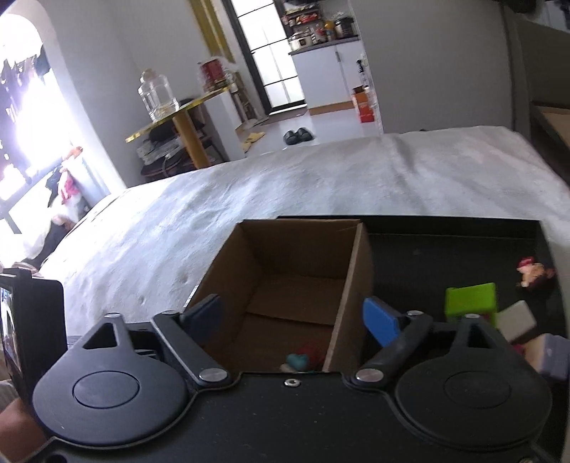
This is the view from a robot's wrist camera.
Operator: At which pixel can you see any box, and how far away, in centimetres?
Robot: (351, 271), 21 cm
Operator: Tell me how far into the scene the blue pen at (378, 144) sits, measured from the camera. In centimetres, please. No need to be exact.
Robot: I don't see any blue pen in this image.
Operator: Which is the far one, the point at (431, 254) or the point at (206, 279)?
Robot: the point at (431, 254)
